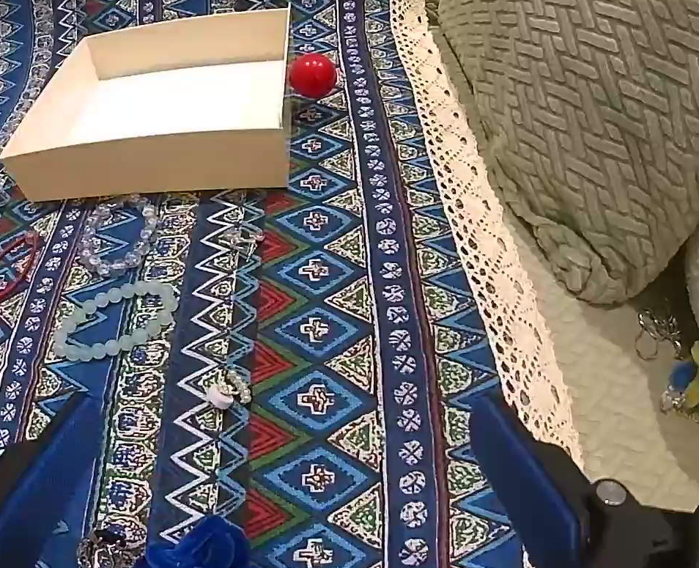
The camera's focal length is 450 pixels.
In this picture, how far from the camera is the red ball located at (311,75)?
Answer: 29.1 cm
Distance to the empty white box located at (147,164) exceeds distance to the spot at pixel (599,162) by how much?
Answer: 5.1 cm
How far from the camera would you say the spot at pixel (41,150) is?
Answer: 23.2 cm
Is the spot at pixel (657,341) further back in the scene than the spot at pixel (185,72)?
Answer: nope
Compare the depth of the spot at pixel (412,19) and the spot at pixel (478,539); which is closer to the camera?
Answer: the spot at pixel (478,539)
